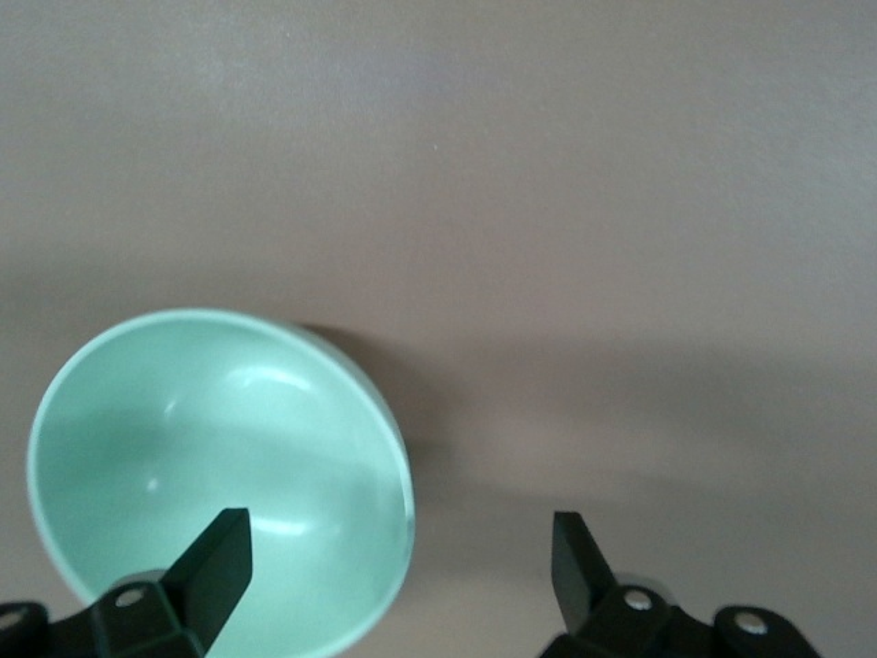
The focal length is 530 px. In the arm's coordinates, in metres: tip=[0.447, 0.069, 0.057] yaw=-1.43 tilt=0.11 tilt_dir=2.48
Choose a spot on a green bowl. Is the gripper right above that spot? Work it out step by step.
Green bowl: pixel (219, 480)
Going straight down, the gripper lands at: (415, 488)
Error right in the picture ≈ -0.091 m
Error up in the picture ≈ -0.018 m
Picture right, in the arm's axes = (cos(yaw), sin(yaw)) = (cos(-1.43), sin(-1.43)) = (0.140, -0.990)
Picture up, in the arm's axes = (-sin(yaw), cos(yaw)) = (0.990, 0.140)
Move = error right · picture right + error up · picture up = -0.091 · (0.140, -0.990) + (-0.018) · (0.990, 0.140) = (-0.031, 0.088) m
Target = tip + move = (0.447, 0.069) + (-0.031, 0.088) = (0.416, 0.157) m
Length of the move = √((-0.031)² + 0.088²) = 0.093 m
Lined up (within 0.02 m)? 0.093 ≥ 0.02, so no
